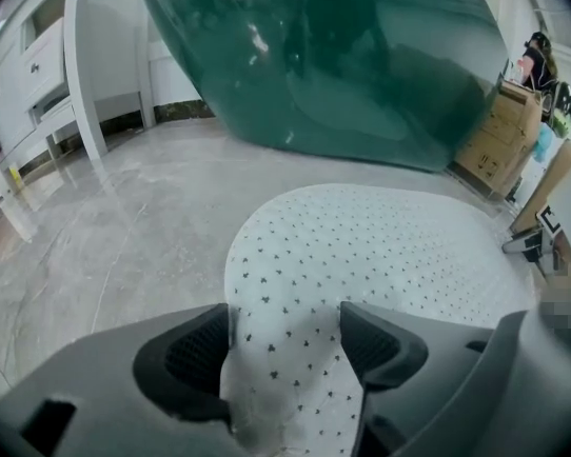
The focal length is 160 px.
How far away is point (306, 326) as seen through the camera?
0.320 feet

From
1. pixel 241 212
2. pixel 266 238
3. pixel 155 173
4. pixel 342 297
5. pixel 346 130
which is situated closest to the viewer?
pixel 342 297

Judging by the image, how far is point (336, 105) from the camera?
237 millimetres

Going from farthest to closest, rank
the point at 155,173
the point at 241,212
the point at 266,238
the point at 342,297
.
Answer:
1. the point at 155,173
2. the point at 241,212
3. the point at 266,238
4. the point at 342,297

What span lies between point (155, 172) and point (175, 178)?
0.220 ft

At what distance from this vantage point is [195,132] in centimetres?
43.9

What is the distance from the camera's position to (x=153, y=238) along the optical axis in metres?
0.138

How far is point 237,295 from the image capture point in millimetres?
120

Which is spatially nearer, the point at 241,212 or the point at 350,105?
the point at 241,212

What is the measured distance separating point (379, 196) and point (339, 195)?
80 mm

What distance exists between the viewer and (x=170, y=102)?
553 mm

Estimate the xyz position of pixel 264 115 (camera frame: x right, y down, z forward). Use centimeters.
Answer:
(-3.9, -21.6, 26.4)

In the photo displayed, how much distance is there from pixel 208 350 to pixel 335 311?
0.093m

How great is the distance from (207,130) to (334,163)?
1.436 feet

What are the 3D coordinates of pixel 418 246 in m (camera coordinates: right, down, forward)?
(0.169, 0.024, 0.166)

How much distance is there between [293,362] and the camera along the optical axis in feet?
0.276

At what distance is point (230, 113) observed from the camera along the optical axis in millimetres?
279

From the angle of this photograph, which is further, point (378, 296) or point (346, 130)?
point (346, 130)

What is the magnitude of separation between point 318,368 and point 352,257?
0.325 feet

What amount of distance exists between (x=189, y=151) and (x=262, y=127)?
18.0 cm

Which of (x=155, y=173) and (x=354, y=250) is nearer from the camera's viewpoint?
(x=354, y=250)

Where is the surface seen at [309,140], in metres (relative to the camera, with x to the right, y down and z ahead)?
(0.048, -0.180, 0.298)

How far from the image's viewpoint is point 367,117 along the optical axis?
258 mm
